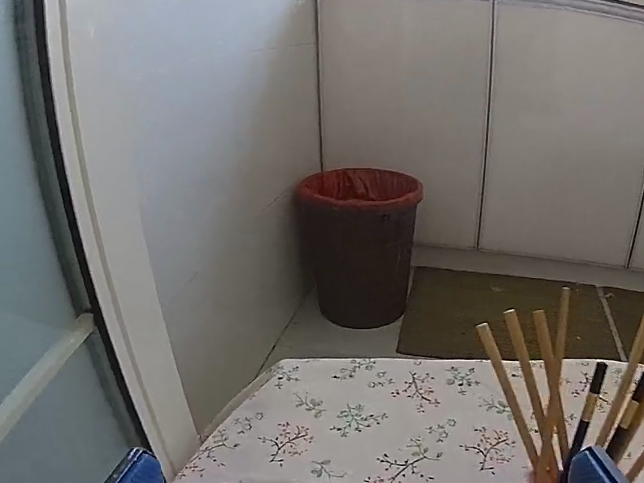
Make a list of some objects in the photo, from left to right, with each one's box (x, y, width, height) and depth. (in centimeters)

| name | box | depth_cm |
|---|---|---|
| brown trash can | [295, 168, 128, 161] | 96.7 |
| wooden chopstick | [533, 310, 35, 151] | 31.9 |

